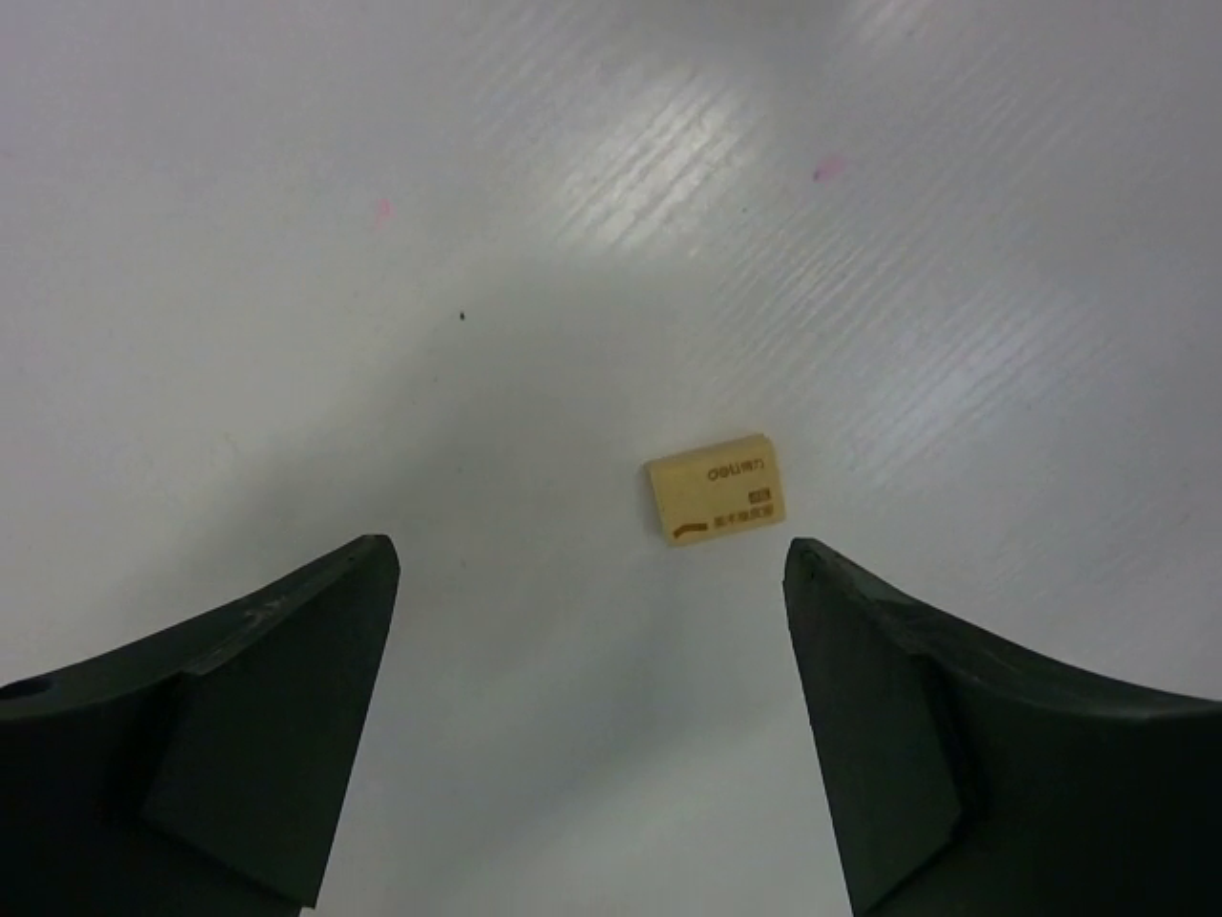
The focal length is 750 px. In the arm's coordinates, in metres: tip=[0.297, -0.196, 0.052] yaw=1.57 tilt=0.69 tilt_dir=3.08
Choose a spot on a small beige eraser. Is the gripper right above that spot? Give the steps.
Small beige eraser: pixel (715, 491)
Spot straight below the gripper: (586, 492)
Offset right in the picture ≈ 0.032 m
Offset up in the picture ≈ 0.002 m
Picture right, in the arm's axes = (cos(yaw), sin(yaw)) = (cos(1.57), sin(1.57)) = (0.001, 1.000)
Picture up, in the arm's axes = (-sin(yaw), cos(yaw)) = (-1.000, 0.001)
Move = offset right × picture right + offset up × picture up = 0.032 × (0.001, 1.000) + 0.002 × (-1.000, 0.001) = (-0.002, 0.032) m
Goal = tip + move = (0.297, -0.196) + (-0.002, 0.032) = (0.295, -0.164) m
Distance to move = √((-0.002)² + 0.032²) = 0.032 m
Lined up (within 0.02 m)? 0.032 ≥ 0.02, so no
